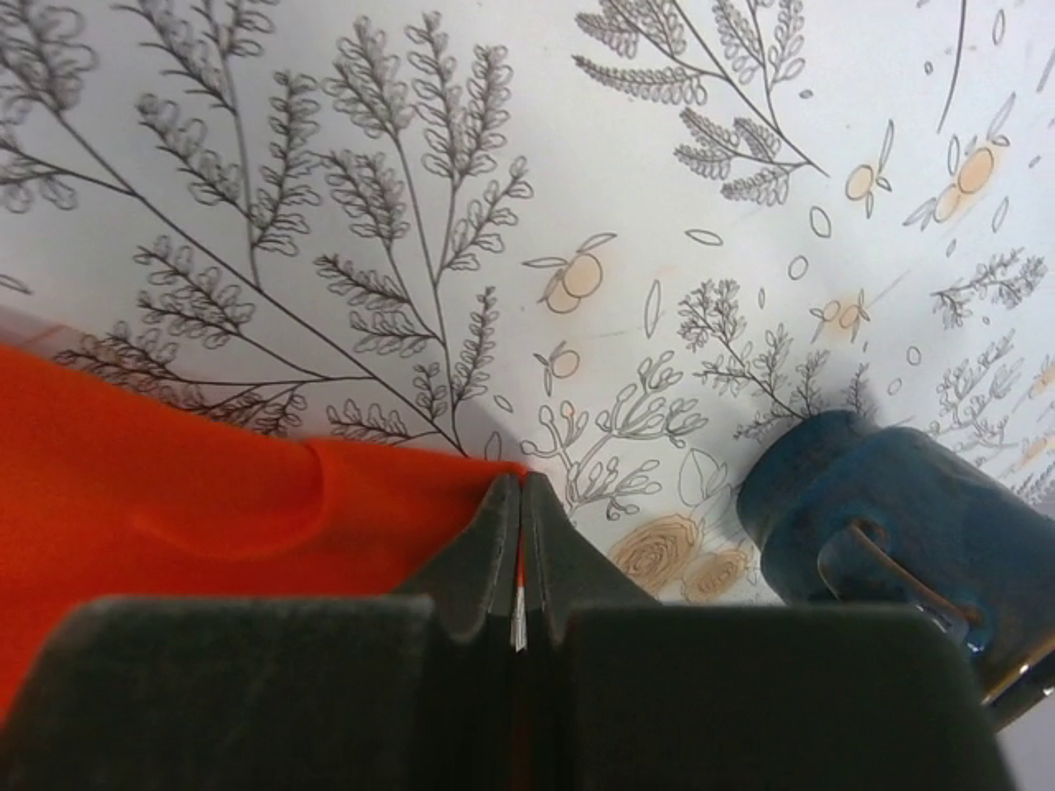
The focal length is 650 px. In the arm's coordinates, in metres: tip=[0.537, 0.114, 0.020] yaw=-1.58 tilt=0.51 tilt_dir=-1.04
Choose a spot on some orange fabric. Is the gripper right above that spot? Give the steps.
Orange fabric: pixel (134, 495)
Where the gripper would land: (513, 473)
Offset right in the image ≈ -0.070 m
Offset up in the image ≈ 0.029 m (as if seen from straight overhead; perspective puts the point's pixel below the landing spot)
Image right, in the arm's axes = (cos(yaw), sin(yaw)) = (cos(-1.58), sin(-1.58)) = (-0.009, -1.000)
Image up, in the arm's axes = (-sin(yaw), cos(yaw)) = (1.000, -0.009)
Move = offset right * image right + offset up * image up = -0.070 * (-0.009, -1.000) + 0.029 * (1.000, -0.009) = (0.030, 0.070) m
Goal = tip + move = (0.537, 0.114) + (0.030, 0.070) = (0.567, 0.184) m
Length of the move = sqrt(0.030^2 + 0.070^2) = 0.076 m
Lined up (within 0.02 m)? 0.076 >= 0.02, so no
